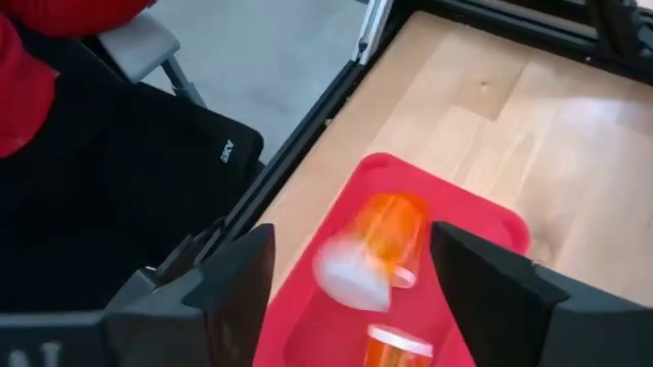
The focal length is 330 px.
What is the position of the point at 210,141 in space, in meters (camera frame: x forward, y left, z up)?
(0.606, 0.217, 0.077)

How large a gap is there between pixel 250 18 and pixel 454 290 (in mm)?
1744

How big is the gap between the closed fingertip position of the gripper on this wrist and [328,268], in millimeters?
141

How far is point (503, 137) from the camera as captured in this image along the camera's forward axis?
0.312 metres

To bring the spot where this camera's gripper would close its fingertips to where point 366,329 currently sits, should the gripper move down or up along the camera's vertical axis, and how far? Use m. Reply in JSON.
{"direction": "down", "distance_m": 0.098}

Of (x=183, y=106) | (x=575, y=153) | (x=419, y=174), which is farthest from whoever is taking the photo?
(x=183, y=106)

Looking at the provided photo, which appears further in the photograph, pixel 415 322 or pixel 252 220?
pixel 252 220

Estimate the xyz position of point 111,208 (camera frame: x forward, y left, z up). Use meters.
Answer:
(0.544, 0.362, -0.043)

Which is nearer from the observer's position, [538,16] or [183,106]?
[538,16]

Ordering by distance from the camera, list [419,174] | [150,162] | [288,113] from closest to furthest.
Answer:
[419,174] < [150,162] < [288,113]

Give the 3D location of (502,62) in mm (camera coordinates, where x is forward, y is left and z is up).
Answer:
(348, -187, 129)

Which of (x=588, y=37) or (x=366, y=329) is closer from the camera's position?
(x=366, y=329)

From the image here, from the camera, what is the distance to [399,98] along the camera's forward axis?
0.348 metres

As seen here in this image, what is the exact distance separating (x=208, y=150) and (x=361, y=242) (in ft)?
1.442

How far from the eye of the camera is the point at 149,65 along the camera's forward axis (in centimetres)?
51.6

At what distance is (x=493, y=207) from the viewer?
0.223 meters

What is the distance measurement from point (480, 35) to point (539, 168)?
173 millimetres

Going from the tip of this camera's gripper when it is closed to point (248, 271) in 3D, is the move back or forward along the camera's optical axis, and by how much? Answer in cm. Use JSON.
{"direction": "back", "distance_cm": 3.0}

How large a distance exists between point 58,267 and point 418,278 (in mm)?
515

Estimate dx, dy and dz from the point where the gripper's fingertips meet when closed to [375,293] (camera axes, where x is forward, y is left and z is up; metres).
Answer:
(0.121, -0.023, -0.059)

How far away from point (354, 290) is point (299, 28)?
1.488 m

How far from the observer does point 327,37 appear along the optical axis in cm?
143.7

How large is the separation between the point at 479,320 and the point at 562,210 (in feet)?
0.842

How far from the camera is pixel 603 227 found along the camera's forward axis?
0.874 feet

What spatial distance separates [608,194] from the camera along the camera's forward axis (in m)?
0.277

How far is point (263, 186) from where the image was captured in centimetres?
32.8

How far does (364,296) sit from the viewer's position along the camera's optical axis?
234mm
